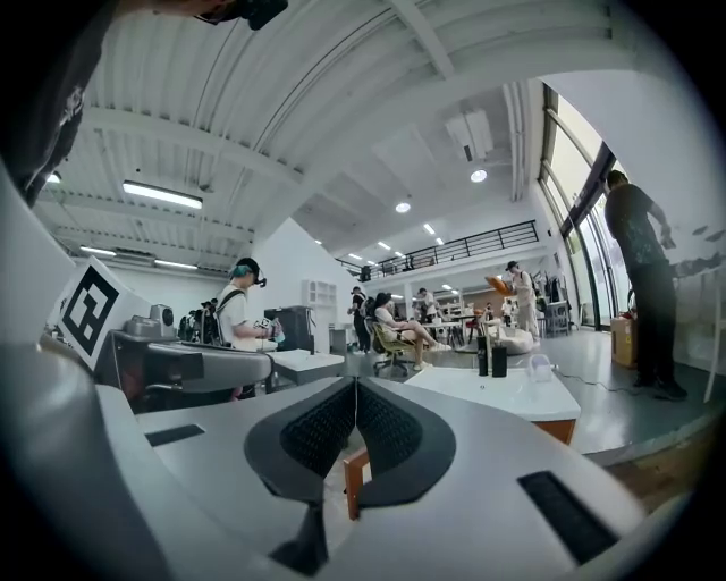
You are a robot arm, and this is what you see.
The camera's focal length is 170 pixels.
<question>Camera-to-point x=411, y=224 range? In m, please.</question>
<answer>About 6.78 meters.</answer>
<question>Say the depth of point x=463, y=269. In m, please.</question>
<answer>About 5.52 meters.</answer>
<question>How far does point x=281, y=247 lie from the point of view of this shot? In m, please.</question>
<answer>About 3.96 meters.</answer>
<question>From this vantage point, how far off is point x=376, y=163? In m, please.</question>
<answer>About 4.71 meters.</answer>
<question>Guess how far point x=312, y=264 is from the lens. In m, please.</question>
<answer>About 4.68 meters.</answer>
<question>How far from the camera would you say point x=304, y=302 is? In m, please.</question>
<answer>About 4.21 meters.</answer>
